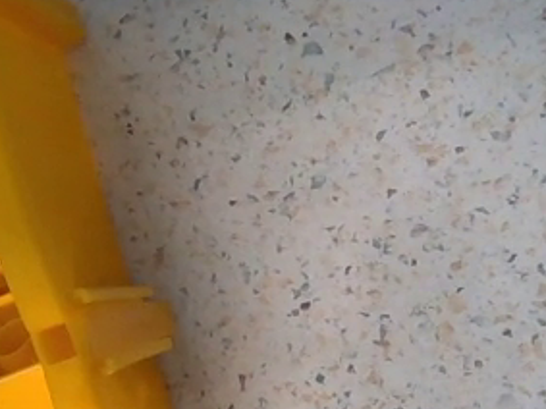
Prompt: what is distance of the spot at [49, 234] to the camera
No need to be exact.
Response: 15 cm

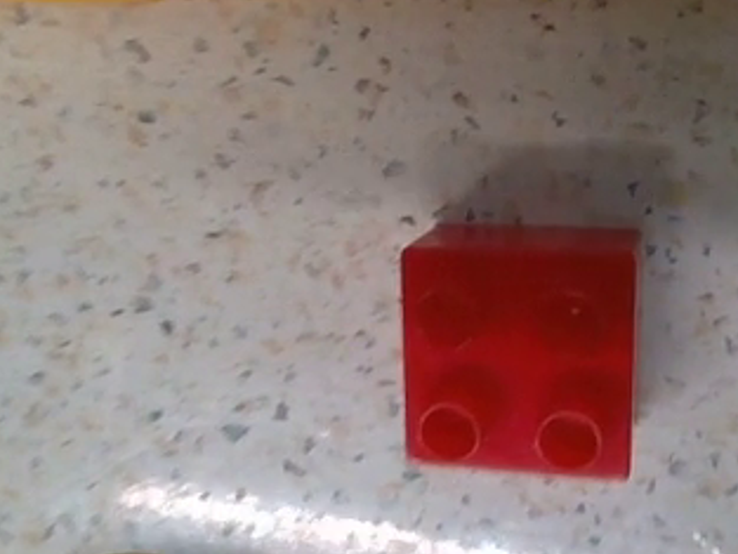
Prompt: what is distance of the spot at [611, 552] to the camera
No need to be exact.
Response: 15 cm

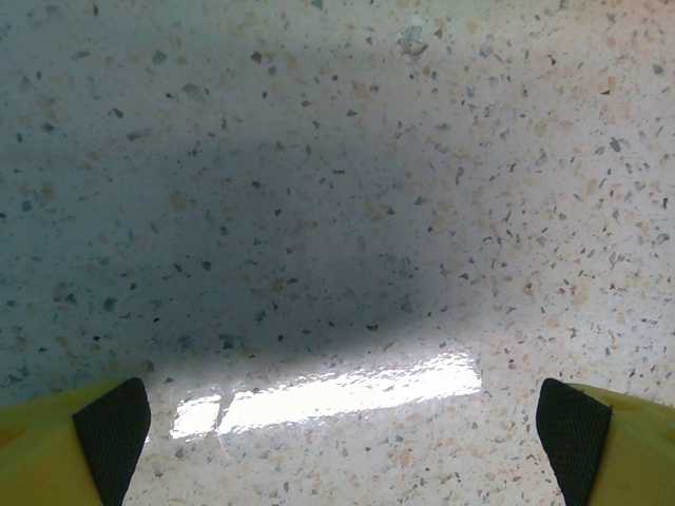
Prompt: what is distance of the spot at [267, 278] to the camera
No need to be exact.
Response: 11 cm

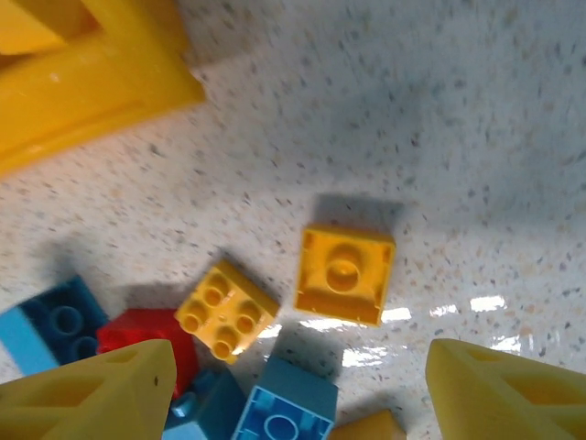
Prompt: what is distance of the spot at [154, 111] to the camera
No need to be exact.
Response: 11 cm

